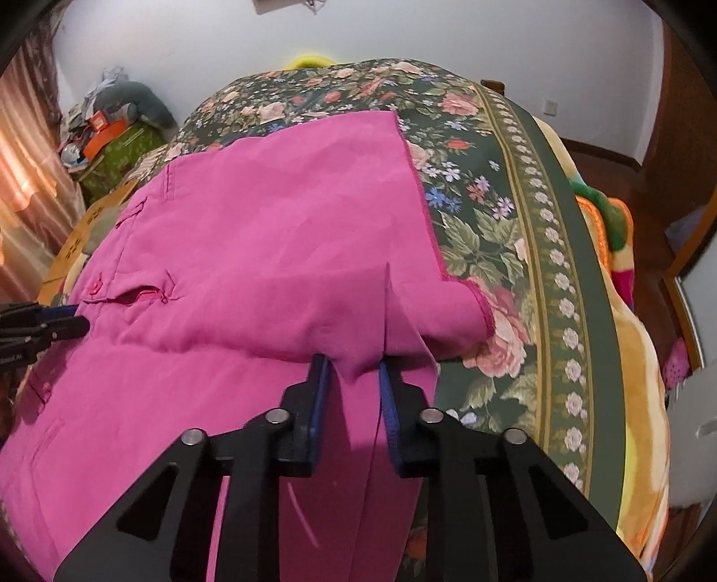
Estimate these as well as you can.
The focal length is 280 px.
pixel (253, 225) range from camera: 196mm
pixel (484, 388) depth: 123mm
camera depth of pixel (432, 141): 233mm
